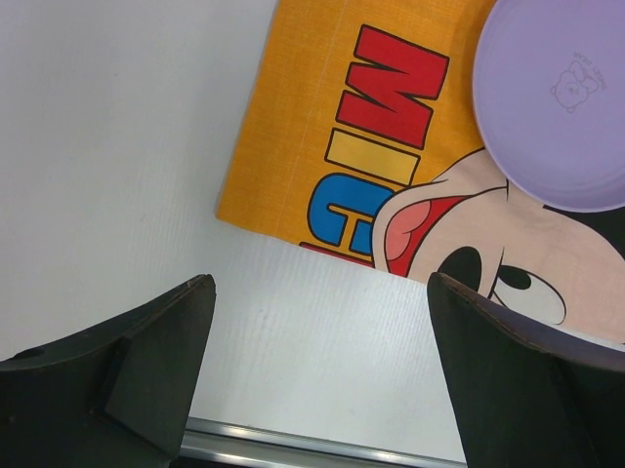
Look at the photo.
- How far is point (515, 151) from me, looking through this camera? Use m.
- Approx. 0.307m
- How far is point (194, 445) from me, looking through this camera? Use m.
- Approx. 0.327m
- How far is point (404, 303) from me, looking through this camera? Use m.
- Approx. 0.326m
